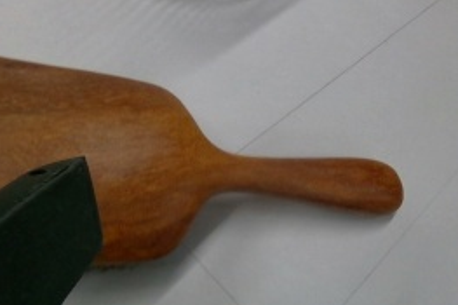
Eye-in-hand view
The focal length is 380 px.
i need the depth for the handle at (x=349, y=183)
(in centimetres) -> 18.4 centimetres
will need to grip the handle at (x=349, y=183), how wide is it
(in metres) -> 0.020 metres
